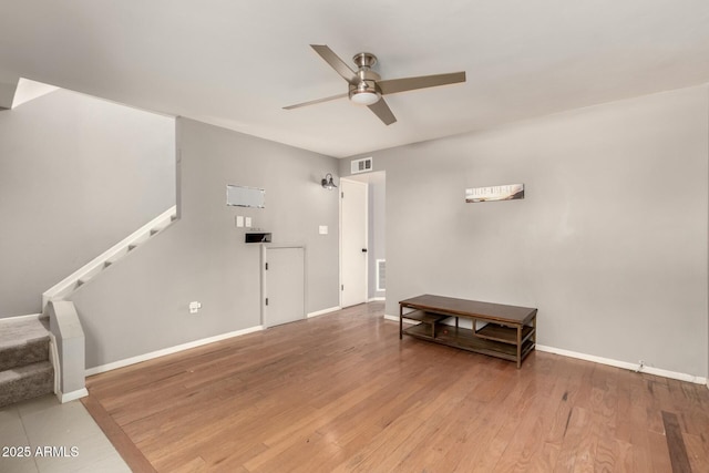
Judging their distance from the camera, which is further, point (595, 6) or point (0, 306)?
point (0, 306)

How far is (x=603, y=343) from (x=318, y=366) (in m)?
3.00

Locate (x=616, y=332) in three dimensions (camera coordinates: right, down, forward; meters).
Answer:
(2.69, 0.99, 3.23)

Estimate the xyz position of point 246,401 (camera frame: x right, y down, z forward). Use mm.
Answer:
(-889, 1358, 2584)

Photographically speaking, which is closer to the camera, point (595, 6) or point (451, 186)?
point (595, 6)

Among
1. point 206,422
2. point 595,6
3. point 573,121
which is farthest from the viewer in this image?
point 573,121

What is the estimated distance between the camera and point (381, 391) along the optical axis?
2.73m

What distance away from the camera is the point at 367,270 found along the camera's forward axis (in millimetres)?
6223

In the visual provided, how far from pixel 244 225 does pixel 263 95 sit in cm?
186

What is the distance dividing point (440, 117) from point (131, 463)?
3.99m

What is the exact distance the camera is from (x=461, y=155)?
4.27 meters

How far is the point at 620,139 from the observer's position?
317cm

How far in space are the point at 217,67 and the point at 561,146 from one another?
356 cm

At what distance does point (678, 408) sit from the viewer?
8.07 feet

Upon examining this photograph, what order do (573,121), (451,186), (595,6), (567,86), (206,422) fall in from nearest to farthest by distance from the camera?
(595,6) < (206,422) < (567,86) < (573,121) < (451,186)

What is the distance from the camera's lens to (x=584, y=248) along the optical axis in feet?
11.1

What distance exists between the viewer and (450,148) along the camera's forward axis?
4.37 meters

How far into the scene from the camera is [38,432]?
85.8 inches

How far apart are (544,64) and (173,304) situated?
171 inches

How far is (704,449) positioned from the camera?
200 cm

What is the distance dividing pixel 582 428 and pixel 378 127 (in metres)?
3.48

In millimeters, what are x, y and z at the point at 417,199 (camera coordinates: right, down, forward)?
(939, -549, 4711)

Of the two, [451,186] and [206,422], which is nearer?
[206,422]
